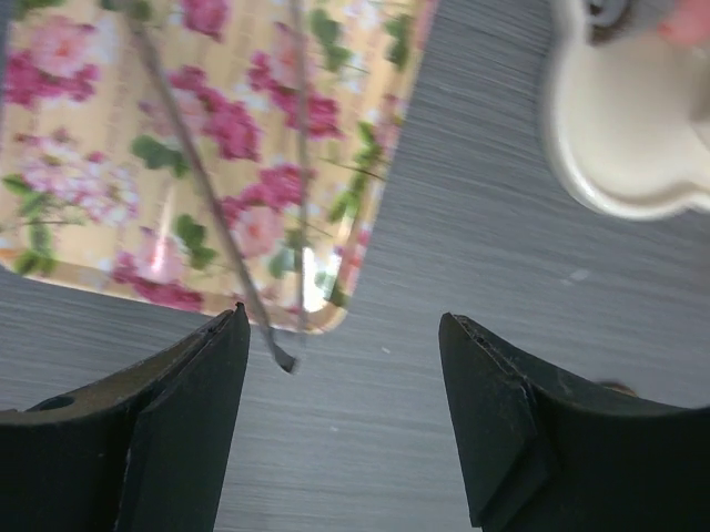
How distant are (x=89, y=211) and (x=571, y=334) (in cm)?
35.9

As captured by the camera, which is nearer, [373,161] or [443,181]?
[373,161]

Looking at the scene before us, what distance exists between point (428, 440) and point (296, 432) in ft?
0.349

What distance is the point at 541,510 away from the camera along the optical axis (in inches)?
2.98

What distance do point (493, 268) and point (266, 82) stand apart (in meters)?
0.202

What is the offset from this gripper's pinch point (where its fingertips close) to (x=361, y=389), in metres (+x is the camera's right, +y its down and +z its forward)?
(0.007, 0.073, 0.178)

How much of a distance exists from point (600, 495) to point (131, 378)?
0.275 ft

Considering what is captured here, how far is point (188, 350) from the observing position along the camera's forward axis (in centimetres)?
10.2

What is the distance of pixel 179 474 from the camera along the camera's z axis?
0.087m

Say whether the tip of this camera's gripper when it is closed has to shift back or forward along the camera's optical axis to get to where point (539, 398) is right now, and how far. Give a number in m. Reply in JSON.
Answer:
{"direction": "back", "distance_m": 0.074}

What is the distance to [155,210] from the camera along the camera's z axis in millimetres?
268

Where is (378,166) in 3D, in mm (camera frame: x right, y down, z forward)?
(14, -65, 278)

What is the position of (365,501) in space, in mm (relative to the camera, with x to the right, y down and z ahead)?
(8, 189, 351)

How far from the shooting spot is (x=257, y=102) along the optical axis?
26.4 cm

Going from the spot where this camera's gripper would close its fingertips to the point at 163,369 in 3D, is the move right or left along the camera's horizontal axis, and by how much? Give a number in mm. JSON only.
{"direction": "left", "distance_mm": 37}

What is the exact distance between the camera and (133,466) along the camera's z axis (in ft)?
0.224

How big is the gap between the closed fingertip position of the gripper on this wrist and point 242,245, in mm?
154

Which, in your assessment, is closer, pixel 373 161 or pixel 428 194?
pixel 373 161

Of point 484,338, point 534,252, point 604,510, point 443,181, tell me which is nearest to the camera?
point 604,510

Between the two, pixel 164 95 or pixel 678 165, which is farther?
pixel 678 165

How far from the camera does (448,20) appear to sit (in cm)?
27.8

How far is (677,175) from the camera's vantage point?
0.328m

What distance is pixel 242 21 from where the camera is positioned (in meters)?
0.252

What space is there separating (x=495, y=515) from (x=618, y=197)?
0.969 ft

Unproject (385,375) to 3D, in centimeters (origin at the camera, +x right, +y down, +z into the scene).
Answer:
(2.2, 8.0, 32.8)

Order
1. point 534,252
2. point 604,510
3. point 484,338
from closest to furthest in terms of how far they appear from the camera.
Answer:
point 604,510 < point 484,338 < point 534,252
